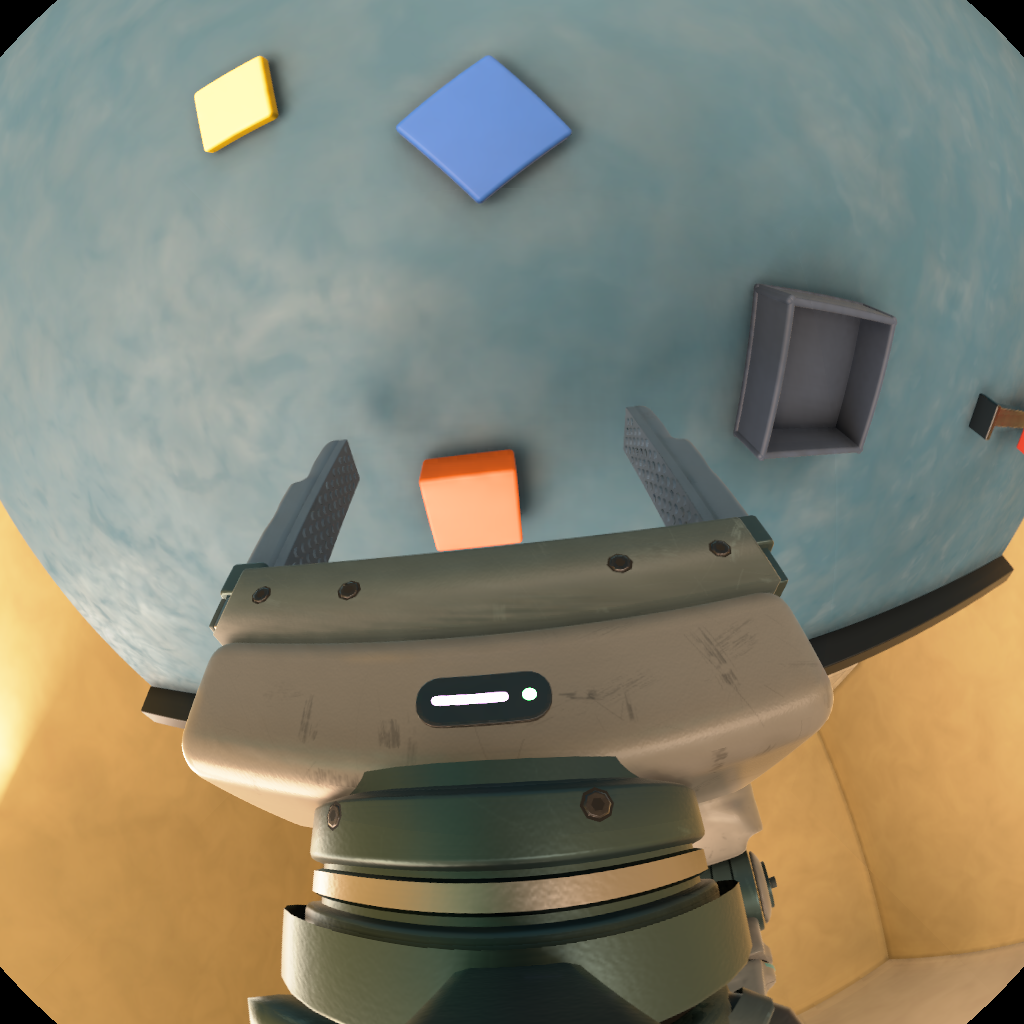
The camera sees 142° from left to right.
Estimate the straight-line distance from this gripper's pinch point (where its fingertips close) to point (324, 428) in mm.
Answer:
83

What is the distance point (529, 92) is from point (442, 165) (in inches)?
1.70

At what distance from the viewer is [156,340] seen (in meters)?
0.138

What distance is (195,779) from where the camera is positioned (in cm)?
162.0

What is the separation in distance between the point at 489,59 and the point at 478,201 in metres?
0.060

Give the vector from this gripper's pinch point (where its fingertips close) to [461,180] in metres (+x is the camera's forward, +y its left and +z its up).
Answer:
(-0.048, 0.008, 0.090)

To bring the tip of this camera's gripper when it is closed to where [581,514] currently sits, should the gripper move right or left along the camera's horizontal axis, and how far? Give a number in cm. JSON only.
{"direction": "right", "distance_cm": 4.8}

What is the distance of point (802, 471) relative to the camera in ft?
0.704

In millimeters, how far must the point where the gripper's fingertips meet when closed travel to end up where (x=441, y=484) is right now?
33

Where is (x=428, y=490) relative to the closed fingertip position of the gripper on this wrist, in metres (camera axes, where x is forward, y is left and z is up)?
(0.022, 0.028, -0.018)

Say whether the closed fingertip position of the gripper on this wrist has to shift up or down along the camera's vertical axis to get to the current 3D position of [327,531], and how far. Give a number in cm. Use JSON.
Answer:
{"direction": "down", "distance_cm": 3.4}

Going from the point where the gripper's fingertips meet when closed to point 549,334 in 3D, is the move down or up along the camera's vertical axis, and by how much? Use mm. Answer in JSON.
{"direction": "up", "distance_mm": 47}

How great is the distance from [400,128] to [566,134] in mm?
59

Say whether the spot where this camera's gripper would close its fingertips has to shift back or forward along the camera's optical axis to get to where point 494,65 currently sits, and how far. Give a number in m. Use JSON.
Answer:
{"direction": "back", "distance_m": 0.078}

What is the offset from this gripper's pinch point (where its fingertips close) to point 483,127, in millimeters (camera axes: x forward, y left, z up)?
(-61, 0, 107)

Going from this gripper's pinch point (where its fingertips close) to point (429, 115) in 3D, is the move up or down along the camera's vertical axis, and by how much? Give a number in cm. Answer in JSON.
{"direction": "up", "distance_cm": 11.1}

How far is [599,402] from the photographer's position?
0.600 ft

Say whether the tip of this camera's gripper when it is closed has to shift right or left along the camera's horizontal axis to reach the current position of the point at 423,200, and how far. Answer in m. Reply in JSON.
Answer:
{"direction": "left", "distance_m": 0.024}

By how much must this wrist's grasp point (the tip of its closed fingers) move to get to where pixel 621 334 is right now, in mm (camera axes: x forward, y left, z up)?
(2, -57, 49)

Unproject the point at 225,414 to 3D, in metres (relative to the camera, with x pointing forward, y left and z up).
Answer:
(0.169, 0.144, 0.049)
